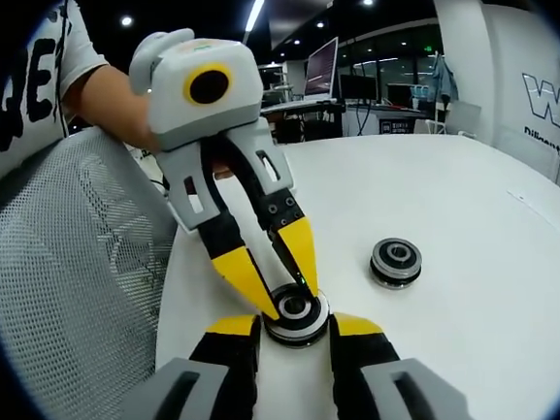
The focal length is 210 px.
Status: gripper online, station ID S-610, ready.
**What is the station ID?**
The station ID is S-610.

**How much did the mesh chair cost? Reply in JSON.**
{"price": null, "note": "The photo can't show what the chair cost."}

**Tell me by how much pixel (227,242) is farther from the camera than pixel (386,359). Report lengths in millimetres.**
53

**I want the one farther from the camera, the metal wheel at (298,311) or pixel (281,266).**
pixel (281,266)

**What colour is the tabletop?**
The tabletop is white.

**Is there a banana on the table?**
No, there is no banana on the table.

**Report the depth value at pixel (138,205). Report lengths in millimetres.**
216

